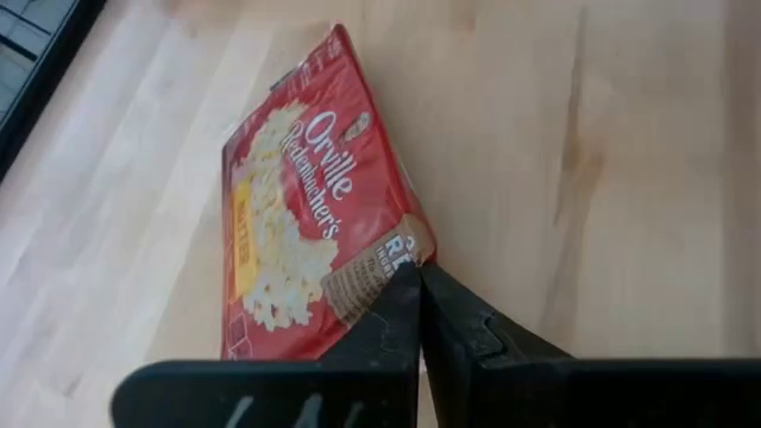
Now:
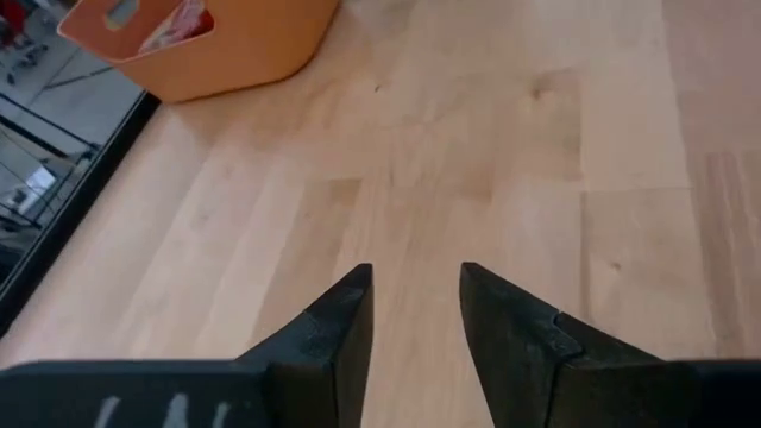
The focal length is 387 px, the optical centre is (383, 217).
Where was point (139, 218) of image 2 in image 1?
[105, 91]
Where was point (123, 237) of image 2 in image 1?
[90, 112]
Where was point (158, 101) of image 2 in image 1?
out of view
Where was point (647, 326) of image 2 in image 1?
[650, 137]
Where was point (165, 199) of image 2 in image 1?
[131, 69]
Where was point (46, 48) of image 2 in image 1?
out of view
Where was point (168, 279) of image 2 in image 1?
[133, 147]
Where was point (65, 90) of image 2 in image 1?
[53, 1]
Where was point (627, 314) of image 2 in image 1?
[627, 126]
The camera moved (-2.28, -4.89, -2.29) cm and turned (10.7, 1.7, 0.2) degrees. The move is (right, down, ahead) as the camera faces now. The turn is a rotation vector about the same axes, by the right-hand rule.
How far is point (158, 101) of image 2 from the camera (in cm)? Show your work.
Same point in image 1: out of view, so can't triangulate
Depth ≈ 49.7 cm
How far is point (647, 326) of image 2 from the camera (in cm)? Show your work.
Same point in image 1: (650, 137)
Lens distortion: small
Corrected for the turn = (650, 137) rotated by (-10.7, -1.7, -0.2) degrees = (628, 210)
Shift in y = 210 - 326 = -116 px
Pixels from centre = 210 - 217 = -7 px
Depth = (focal length · move down - pixels from centre · move ahead) / shift = (387 · (-4.89) - (-7) · (-2.29)) / (-116) = (-1892.43 - 16.03) / (-116) = -1908.46 / (-116) = 16.5 cm
